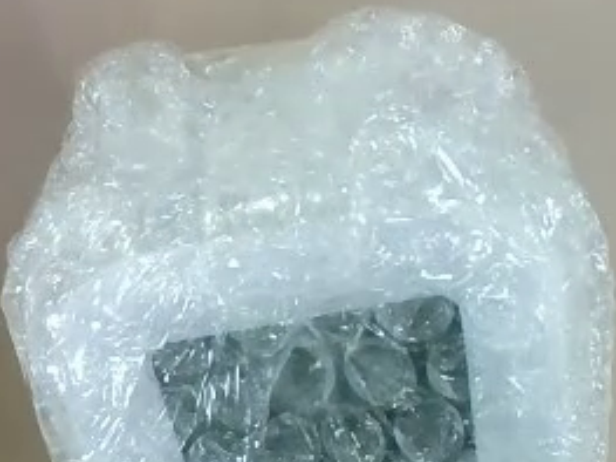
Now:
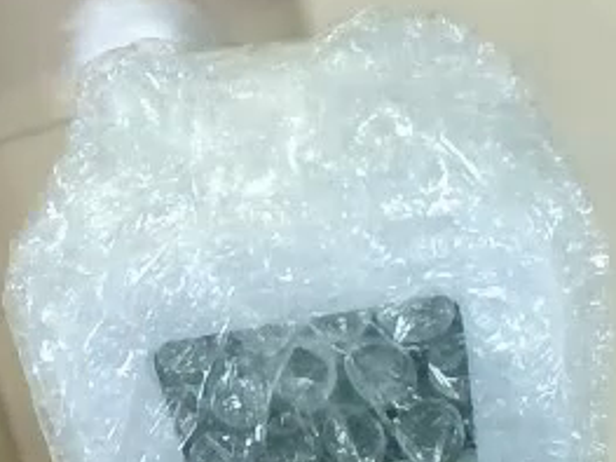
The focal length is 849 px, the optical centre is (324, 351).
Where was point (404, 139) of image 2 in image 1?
moved
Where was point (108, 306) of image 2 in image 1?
moved
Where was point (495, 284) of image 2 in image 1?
moved
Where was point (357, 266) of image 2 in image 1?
moved
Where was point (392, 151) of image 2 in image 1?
moved
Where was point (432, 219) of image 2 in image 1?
moved
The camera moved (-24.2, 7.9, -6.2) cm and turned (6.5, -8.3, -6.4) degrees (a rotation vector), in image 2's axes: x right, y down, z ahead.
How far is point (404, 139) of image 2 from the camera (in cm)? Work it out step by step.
Match in image 1: it moved, so can't triangulate
Depth: about 9.5 cm
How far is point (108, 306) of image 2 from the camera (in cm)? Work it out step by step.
Match in image 1: it moved, so can't triangulate
Depth: about 9.8 cm
